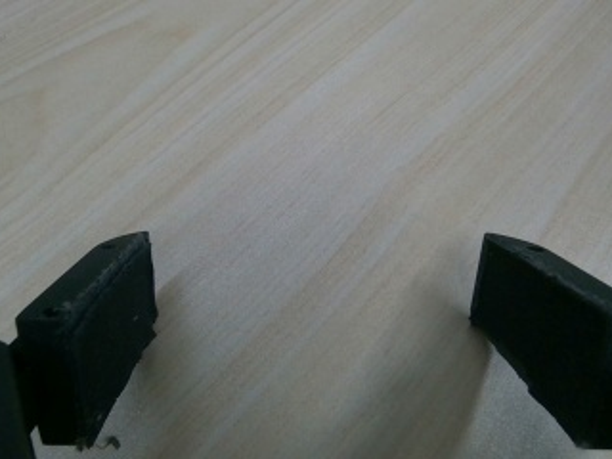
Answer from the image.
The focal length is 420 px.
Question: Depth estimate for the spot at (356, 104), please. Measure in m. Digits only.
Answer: 0.140

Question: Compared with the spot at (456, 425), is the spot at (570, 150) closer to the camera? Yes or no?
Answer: no

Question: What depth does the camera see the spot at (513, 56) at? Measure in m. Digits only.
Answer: 0.154

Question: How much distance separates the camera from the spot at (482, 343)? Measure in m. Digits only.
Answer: 0.104

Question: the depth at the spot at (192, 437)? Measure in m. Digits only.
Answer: 0.093

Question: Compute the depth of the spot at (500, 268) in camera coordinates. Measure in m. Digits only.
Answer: 0.087

